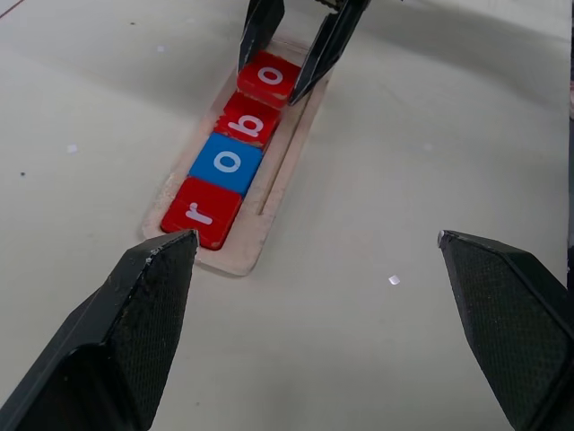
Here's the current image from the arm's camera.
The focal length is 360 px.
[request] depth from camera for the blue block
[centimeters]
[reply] Relative to the camera, the blue block sits at a depth of 19.1cm.
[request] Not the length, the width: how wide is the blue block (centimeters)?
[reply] The real width of the blue block is roughly 3.2cm.
